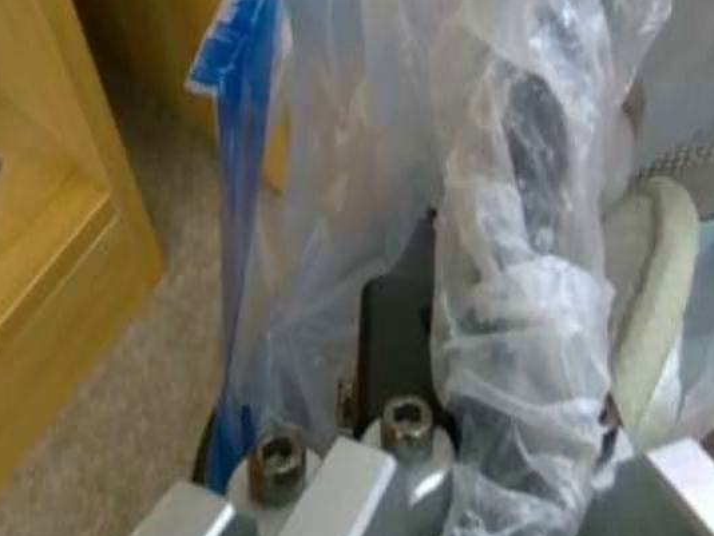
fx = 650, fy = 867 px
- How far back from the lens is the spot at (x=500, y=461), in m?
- 0.091 meters
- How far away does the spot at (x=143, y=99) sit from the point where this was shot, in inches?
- 22.1 inches
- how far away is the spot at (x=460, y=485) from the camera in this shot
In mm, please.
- 92 millimeters
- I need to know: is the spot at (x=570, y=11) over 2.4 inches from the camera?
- Yes
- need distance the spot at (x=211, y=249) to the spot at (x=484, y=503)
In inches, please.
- 17.0 inches
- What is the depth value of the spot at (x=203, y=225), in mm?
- 511 millimeters
